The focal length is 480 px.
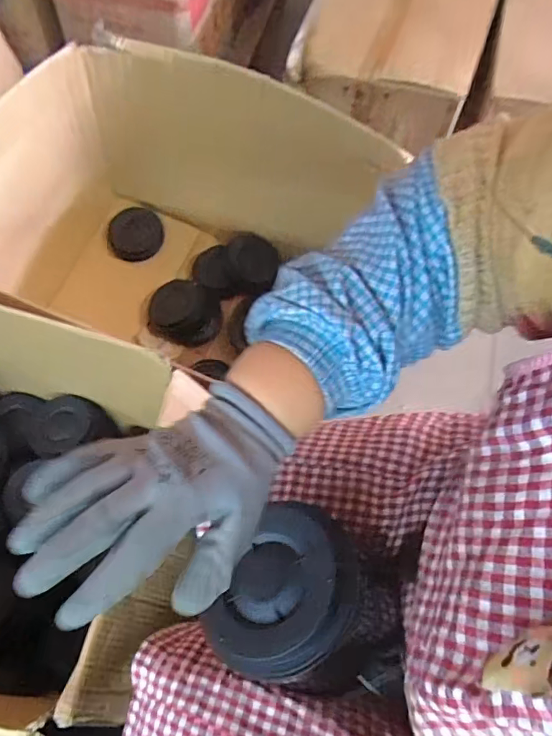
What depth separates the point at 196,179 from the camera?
1.29 m

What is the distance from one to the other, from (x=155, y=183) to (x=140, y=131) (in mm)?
178

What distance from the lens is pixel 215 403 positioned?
0.29 metres

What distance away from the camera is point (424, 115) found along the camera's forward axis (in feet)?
4.77

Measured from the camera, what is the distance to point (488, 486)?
0.27 metres

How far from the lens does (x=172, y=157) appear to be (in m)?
1.18

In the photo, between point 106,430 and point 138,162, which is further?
point 138,162

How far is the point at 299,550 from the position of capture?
1.062 feet

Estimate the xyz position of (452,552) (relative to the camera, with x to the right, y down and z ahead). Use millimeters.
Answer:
(100, 110, 277)

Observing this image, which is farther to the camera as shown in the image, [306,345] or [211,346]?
[211,346]

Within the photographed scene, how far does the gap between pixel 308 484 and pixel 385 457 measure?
7.1 cm

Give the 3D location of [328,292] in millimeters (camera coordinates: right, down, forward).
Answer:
(28, -39, 308)

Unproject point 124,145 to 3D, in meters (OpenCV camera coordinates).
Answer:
(-0.330, -0.444, 1.097)

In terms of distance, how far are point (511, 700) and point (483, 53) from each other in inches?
78.47

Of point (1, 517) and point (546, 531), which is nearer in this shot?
point (546, 531)

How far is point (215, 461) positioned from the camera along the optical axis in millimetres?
263

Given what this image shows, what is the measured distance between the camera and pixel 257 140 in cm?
120.8

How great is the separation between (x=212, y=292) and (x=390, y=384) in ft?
2.55

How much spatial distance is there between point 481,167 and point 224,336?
77.1cm

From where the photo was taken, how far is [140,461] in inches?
10.45

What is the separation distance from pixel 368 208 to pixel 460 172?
643mm

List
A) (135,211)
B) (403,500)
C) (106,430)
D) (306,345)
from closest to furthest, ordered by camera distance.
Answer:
(306,345) → (403,500) → (106,430) → (135,211)

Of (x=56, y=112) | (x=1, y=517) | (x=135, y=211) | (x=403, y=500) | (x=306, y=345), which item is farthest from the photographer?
(x=135, y=211)
